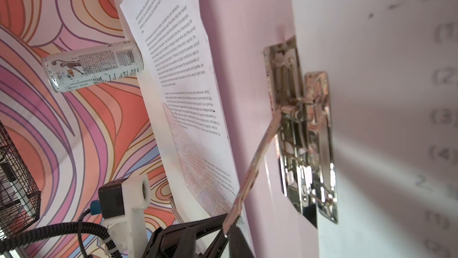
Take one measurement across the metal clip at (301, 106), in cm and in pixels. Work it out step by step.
Physical size: about 9.5 cm
Endpoints: (292, 38), (316, 218)
Apparent size = sqrt((316 - 292)^2 + (218 - 38)^2) = 182 px
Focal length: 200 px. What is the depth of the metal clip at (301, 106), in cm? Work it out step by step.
Depth = focal length * physical size / apparent size = 200 * 9.5 / 182 = 10.4 cm
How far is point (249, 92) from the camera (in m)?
0.133
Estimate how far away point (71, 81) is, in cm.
32.0
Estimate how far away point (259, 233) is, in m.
0.184
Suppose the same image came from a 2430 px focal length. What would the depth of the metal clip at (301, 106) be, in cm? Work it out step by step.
Depth = focal length * physical size / apparent size = 2430 * 9.5 / 182 = 126.8 cm
